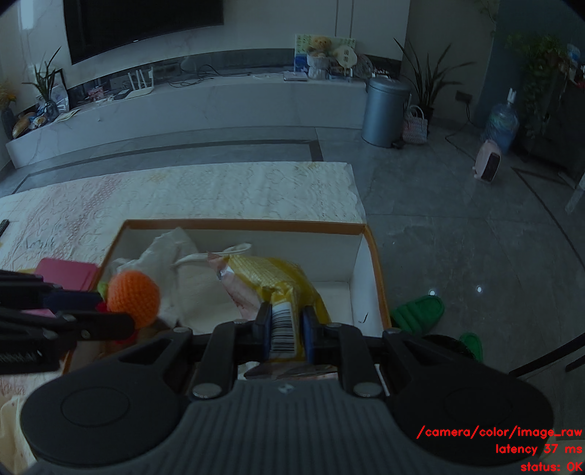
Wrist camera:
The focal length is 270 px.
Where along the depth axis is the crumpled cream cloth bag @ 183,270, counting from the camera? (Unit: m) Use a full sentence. The estimated depth of the crumpled cream cloth bag @ 183,270 from the camera is 0.28 m.
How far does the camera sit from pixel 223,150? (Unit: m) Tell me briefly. From the lens, pixel 223,150 is about 1.44 m away.
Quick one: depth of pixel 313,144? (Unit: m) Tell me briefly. Pixel 313,144 lies at roughly 1.48 m from the camera.
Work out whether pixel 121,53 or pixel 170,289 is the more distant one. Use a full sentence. In terms of distance to the camera, between pixel 121,53 and pixel 170,289 the larger belongs to pixel 121,53.
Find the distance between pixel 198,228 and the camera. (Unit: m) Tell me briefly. The camera sees pixel 198,228 at a depth of 0.30 m.
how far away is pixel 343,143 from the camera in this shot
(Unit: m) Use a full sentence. In this image, the depth of pixel 343,143 is roughly 1.50 m.
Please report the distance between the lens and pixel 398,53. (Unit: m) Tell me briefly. Pixel 398,53 lies at roughly 1.41 m from the camera.
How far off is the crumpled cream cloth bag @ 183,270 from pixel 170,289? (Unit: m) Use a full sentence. The crumpled cream cloth bag @ 183,270 lies at a distance from pixel 170,289 of about 0.03 m.
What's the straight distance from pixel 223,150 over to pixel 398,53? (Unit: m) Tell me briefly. Between pixel 223,150 and pixel 398,53, the distance is 1.35 m.
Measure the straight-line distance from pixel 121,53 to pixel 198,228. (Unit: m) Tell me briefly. The distance of pixel 121,53 from pixel 198,228 is about 1.97 m.
